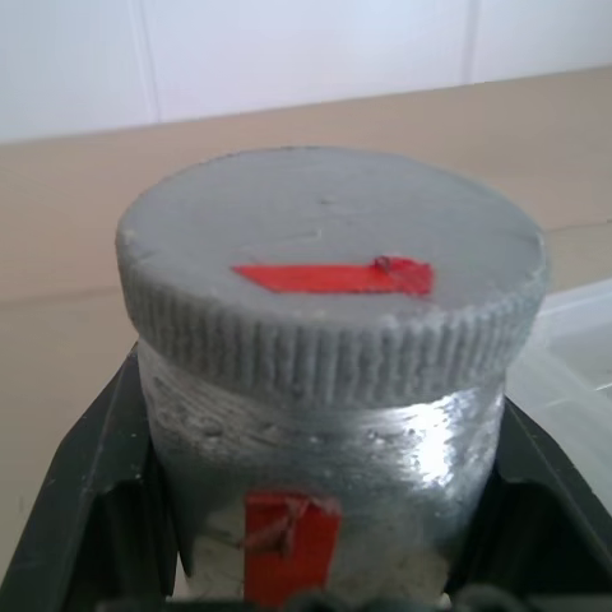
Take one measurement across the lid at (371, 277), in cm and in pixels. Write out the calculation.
Real size ≈ 4.7 cm
Edge pixels: (120, 277), (546, 277)
Apparent size = 546 − 120 = 426 px
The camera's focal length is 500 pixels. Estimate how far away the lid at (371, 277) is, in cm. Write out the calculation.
Distance from the camera = focal length × real size ÷ apparent size = 500 × 4.7 ÷ 426 = 5.5 cm
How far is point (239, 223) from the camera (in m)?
0.060
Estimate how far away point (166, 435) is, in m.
0.060
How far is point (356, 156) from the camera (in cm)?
7.4
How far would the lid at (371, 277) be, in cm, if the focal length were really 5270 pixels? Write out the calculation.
Distance from the camera = focal length × real size ÷ apparent size = 5270 × 4.7 ÷ 426 = 58.1 cm
